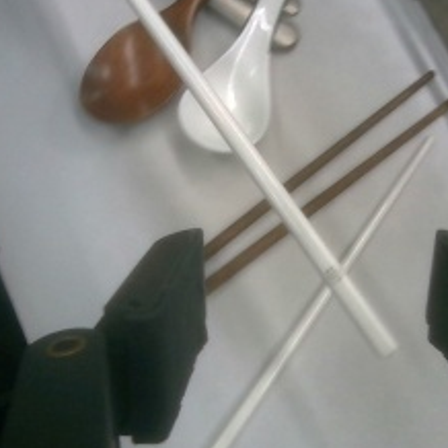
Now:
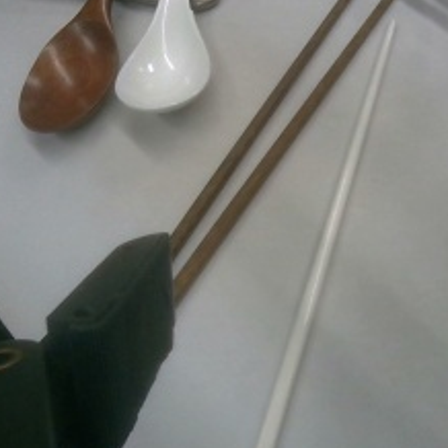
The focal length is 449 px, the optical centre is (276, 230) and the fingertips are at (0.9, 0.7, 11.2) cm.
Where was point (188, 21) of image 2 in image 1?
[262, 64]
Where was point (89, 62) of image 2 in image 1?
[158, 66]
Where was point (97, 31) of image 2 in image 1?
[177, 33]
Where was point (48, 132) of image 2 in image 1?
[100, 120]
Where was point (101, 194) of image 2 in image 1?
[131, 195]
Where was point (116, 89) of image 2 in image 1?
[177, 109]
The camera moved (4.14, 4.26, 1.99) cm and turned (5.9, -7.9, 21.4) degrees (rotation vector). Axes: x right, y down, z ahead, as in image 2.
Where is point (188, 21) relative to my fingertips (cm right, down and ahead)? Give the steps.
In image 1: (262, 64)
Lens distortion: small
Without the rotation = (262, 64) rotated by (-5.9, 7.9, -21.4) degrees = (273, 119)
Shift in y = 119 - 21 = 98 px
Pixels from centre = 119 - 230 = -111 px
Depth = (focal length * move down - pixels from centre * move ahead) / shift = (449 * 4.26 - (-111) * 1.99) / 98 = (1912.74 - (-220.89)) / 98 = 2133.63 / 98 = 21.8 cm
Right of the camera = (x - centre x) * depth / focal length = (188 - 276) * 21.8 / 449 = -4.3 cm
Down from the camera = (y - centre y) * depth / focal length = (21 - 230) * 21.8 / 449 = -10.1 cm
From the fingertips = (right, down, depth) - fingertips = (-4.3, -10.1, 21.8) - (0.9, 0.7, 11.2) = (-5.2, -10.8, 10.6) cm
If I closed now, would that point be between the fingertips? no
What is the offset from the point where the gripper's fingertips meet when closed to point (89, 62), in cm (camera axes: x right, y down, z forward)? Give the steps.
In image 1: (158, 66)
Lens distortion: small
Without the rotation = (158, 66) rotated by (-5.9, 7.9, -21.4) degrees = (183, 160)
Shift in y = 160 - 62 = 98 px
Pixels from centre = 160 - 230 = -70 px
Depth = (focal length * move down - pixels from centre * move ahead) / shift = (449 * 4.26 - (-70) * 1.99) / 98 = (1912.74 - (-139.3)) / 98 = 2052.04 / 98 = 20.9 cm
Right of the camera = (x - centre x) * depth / focal length = (89 - 276) * 20.9 / 449 = -8.7 cm
Down from the camera = (y - centre y) * depth / focal length = (62 - 230) * 20.9 / 449 = -7.8 cm
From the fingertips = (right, down, depth) - fingertips = (-8.7, -7.8, 20.9) - (0.9, 0.7, 11.2) = (-9.6, -8.5, 9.7) cm
If I closed now, would that point be between the fingertips? no
